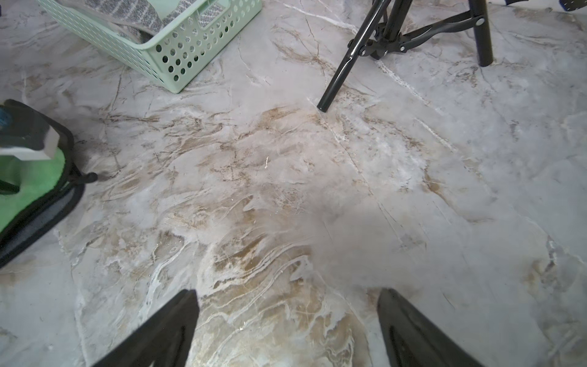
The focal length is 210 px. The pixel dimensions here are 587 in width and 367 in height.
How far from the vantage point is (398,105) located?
304 millimetres

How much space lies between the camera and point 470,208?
0.246 m

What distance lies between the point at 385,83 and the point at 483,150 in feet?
0.516

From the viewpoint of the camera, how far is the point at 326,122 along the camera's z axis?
297 mm

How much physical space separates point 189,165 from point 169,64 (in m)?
0.134

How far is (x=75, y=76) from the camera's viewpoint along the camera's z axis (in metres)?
0.346

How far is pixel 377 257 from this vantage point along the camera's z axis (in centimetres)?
23.0

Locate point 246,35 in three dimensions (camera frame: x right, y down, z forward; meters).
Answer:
(-0.076, -0.244, 0.368)

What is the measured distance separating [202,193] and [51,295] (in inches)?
7.38

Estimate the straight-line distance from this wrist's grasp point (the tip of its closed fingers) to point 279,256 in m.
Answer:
0.143

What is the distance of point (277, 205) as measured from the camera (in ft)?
0.839

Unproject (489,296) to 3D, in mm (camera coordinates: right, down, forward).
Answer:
(208, 111, 213)

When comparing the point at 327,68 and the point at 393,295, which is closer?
the point at 393,295

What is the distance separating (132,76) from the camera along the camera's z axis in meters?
0.342

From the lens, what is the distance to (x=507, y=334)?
20.1 cm

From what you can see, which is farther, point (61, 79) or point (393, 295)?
point (61, 79)

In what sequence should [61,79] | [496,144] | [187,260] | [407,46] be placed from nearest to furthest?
1. [187,260]
2. [496,144]
3. [407,46]
4. [61,79]

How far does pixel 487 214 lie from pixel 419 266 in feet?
0.349

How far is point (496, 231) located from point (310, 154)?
231mm

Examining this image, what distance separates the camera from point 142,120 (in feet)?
1.013

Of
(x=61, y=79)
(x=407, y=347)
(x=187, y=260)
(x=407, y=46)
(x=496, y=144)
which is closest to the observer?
(x=407, y=347)

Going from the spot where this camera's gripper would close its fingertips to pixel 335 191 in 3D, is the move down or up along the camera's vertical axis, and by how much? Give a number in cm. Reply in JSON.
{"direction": "up", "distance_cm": 3.9}

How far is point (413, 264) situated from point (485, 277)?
0.245 ft

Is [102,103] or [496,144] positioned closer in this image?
[496,144]

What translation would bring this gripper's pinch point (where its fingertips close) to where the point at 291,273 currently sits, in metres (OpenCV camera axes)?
(0.002, 0.043, 0.132)

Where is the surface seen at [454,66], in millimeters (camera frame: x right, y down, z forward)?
(265, -171, 327)

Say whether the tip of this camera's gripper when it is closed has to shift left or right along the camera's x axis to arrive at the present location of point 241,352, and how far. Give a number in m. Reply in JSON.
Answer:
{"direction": "left", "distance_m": 0.047}
